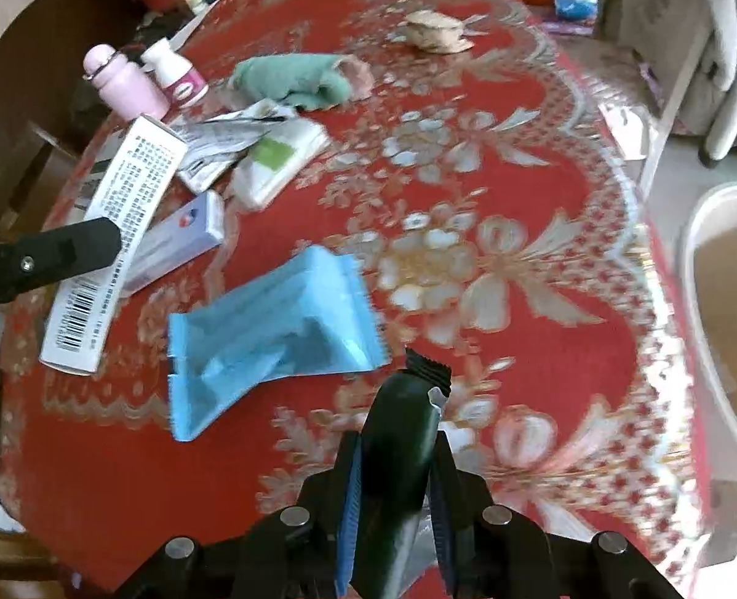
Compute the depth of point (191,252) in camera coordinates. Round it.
26 cm
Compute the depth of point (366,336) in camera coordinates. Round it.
18 cm
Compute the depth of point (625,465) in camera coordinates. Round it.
12 cm
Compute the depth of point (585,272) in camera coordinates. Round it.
17 cm
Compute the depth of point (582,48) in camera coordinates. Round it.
67 cm
